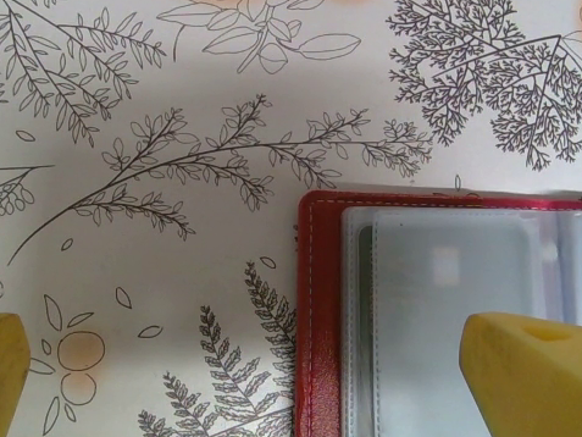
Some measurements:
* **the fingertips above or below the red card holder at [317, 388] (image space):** above
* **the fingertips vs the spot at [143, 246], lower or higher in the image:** lower
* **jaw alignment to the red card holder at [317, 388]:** 2 cm right, 5 cm down
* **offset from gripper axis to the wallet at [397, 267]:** 4 cm right, 2 cm down
